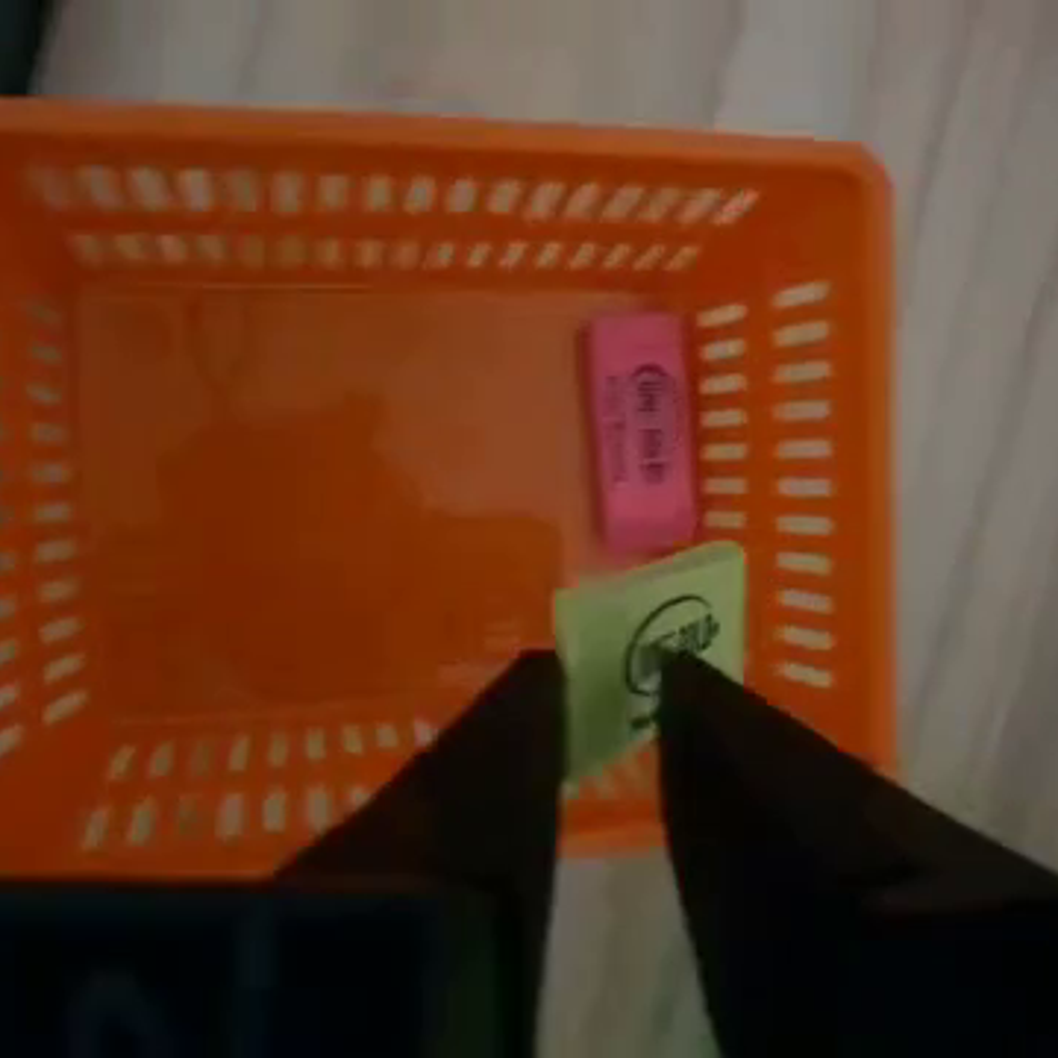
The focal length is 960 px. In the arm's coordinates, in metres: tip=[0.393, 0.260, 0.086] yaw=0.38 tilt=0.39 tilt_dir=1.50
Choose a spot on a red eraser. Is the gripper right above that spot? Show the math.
Red eraser: pixel (633, 339)
Spot straight below the gripper: (626, 703)
Offset right in the picture: about 0.024 m
Offset up in the picture: about 0.060 m
Picture right, in the arm's axes = (cos(yaw), sin(yaw)) = (cos(0.38), sin(0.38)) = (0.929, 0.371)
Picture up, in the arm's axes = (-sin(yaw), cos(yaw)) = (-0.371, 0.929)
Move = offset right * picture right + offset up * picture up = 0.024 * (0.929, 0.371) + 0.060 * (-0.371, 0.929) = (0.000, 0.065) m
Goal = tip + move = (0.393, 0.260) + (0.000, 0.065) = (0.393, 0.325) m
Length of the move = sqrt(0.000^2 + 0.065^2) = 0.065 m
Lined up (within 0.02 m)? 0.065 >= 0.02, so no
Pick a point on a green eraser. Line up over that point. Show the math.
Green eraser: pixel (665, 606)
Spot straight below the gripper: (626, 703)
Offset right in the picture: about 0.007 m
Offset up in the picture: about 0.011 m
Picture right, in the arm's axes = (cos(yaw), sin(yaw)) = (cos(0.38), sin(0.38)) = (0.929, 0.371)
Picture up, in the arm's axes = (-sin(yaw), cos(yaw)) = (-0.371, 0.929)
Move = offset right * picture right + offset up * picture up = 0.007 * (0.929, 0.371) + 0.011 * (-0.371, 0.929) = (0.002, 0.013) m
Goal = tip + move = (0.393, 0.260) + (0.002, 0.013) = (0.395, 0.273) m
Length of the move = sqrt(0.002^2 + 0.013^2) = 0.013 m
Lined up to begin with (within 0.02 m)? 0.013 < 0.02, so yes
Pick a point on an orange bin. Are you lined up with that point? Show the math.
Orange bin: pixel (221, 312)
Spot straight below the gripper: (626, 703)
Offset right in the picture: about -0.057 m
Offset up in the picture: about 0.063 m
Picture right, in the arm's axes = (cos(yaw), sin(yaw)) = (cos(0.38), sin(0.38)) = (0.929, 0.371)
Picture up, in the arm's axes = (-sin(yaw), cos(yaw)) = (-0.371, 0.929)
Move = offset right * picture right + offset up * picture up = -0.057 * (0.929, 0.371) + 0.063 * (-0.371, 0.929) = (-0.076, 0.037) m
Goal = tip + move = (0.393, 0.260) + (-0.076, 0.037) = (0.317, 0.297) m
Length of the move = sqrt((-0.076)^2 + 0.037^2) = 0.085 m
Lined up (within 0.02 m)? 0.085 >= 0.02, so no
